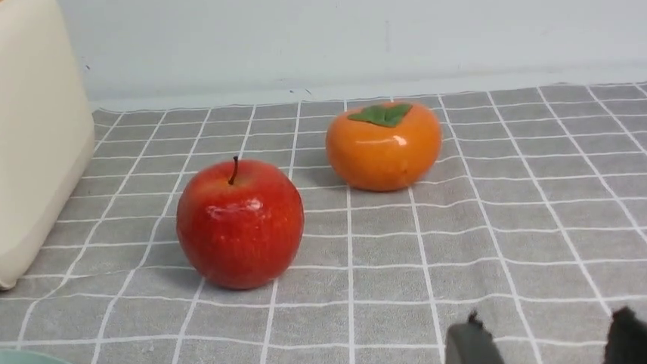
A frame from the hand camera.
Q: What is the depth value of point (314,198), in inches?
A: 21.4in
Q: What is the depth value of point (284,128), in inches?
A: 26.8in
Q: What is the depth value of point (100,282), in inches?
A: 17.4in
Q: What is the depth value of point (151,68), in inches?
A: 29.8in
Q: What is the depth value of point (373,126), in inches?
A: 20.6in
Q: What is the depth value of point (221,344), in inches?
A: 15.1in
